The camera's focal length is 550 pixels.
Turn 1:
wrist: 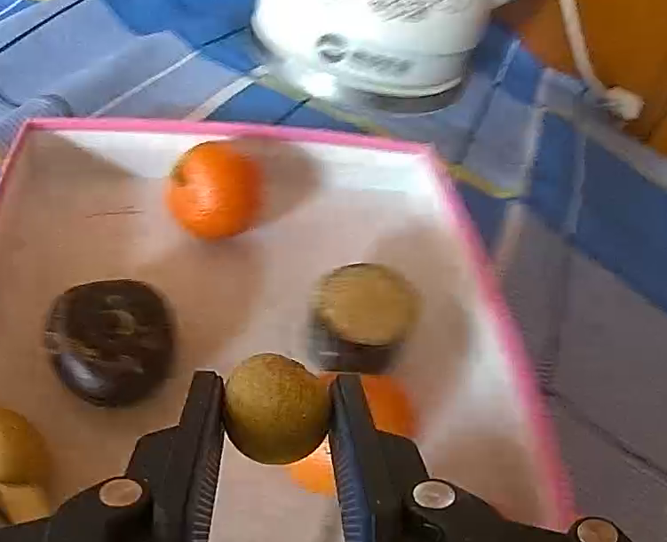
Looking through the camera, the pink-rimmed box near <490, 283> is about 21 centimeters away.
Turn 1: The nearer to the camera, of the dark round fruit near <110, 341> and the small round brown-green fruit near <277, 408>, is the small round brown-green fruit.
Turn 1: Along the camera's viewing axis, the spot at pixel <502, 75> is 41 centimeters out.
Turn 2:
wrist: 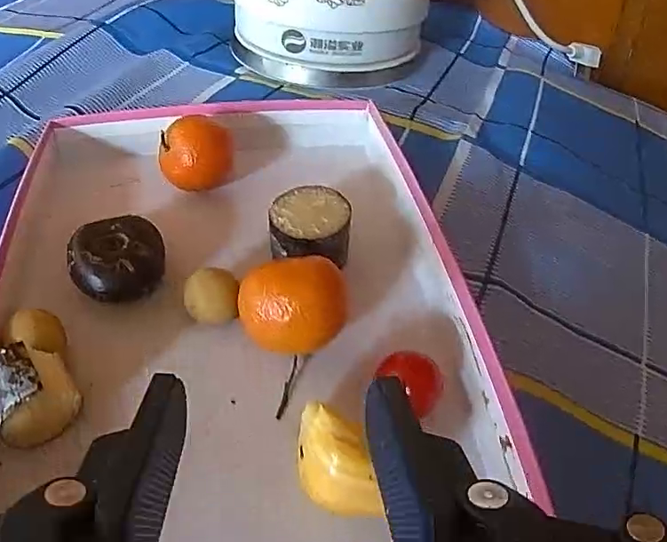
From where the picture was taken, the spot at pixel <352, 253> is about 26 centimeters away.
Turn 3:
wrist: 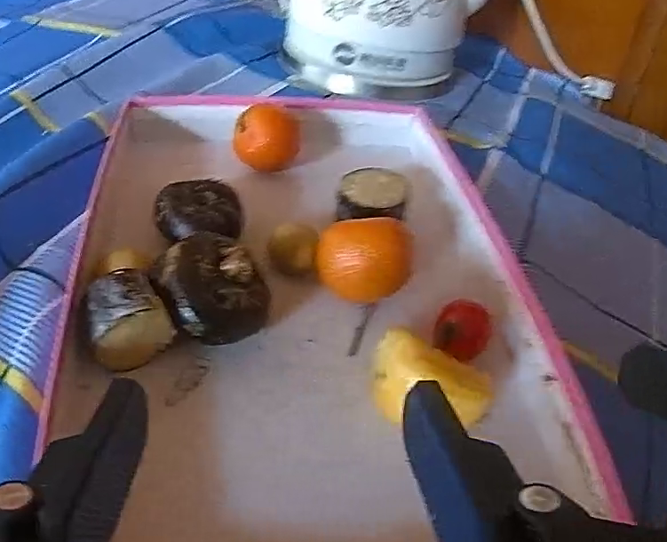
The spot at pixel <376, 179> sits 27 centimeters from the camera.
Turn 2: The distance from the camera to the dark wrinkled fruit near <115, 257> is 21 centimeters.
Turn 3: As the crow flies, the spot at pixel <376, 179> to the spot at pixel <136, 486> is 18 centimeters.
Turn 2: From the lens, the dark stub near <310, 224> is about 23 centimeters away.
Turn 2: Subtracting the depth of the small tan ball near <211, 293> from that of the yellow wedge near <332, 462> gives -5 centimeters.
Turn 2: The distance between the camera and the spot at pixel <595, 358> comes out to 23 centimeters.
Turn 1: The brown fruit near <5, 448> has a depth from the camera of 12 centimeters.
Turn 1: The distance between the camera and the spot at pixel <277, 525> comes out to 15 centimeters.
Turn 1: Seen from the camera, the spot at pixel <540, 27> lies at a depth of 43 centimeters.
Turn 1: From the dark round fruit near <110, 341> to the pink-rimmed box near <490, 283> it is 14 centimeters.
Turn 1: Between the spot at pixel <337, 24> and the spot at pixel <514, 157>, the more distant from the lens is the spot at pixel <514, 157>.
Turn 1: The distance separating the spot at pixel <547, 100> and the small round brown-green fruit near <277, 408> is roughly 39 centimeters.
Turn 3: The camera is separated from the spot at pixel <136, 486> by 17 centimeters.
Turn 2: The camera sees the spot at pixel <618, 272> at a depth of 28 centimeters.
